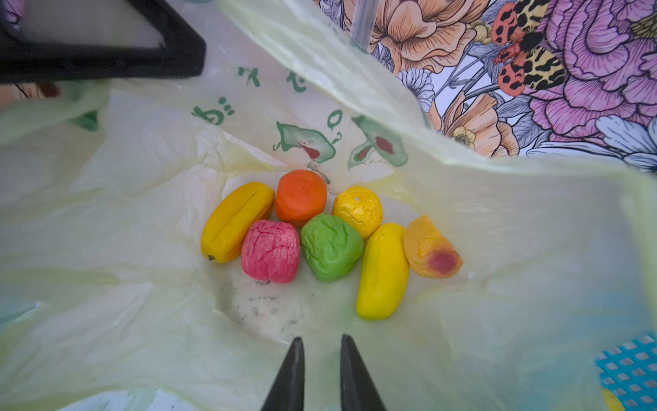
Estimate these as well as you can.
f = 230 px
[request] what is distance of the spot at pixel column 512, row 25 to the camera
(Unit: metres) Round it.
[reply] Around 0.39 m.
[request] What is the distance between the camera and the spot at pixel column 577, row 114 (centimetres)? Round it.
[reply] The camera is 36 cm from the spot at pixel column 577, row 114.
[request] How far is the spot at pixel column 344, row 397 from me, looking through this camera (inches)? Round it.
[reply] Depth: 3 in.
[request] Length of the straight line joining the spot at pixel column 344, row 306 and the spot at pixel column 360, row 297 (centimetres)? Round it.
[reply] Around 3 cm.
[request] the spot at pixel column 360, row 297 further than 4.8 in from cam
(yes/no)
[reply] yes
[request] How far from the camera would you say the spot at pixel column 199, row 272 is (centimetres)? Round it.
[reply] Depth: 26 cm.
